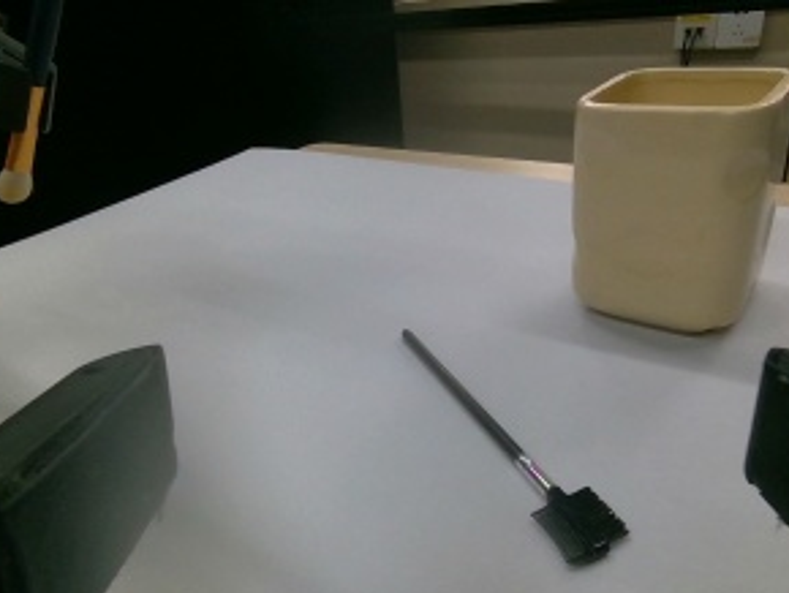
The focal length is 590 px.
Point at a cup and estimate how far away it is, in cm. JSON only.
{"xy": [676, 126], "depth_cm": 23.9}
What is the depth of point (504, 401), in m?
0.27
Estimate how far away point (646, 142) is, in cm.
25.0
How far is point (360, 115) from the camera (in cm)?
138.1
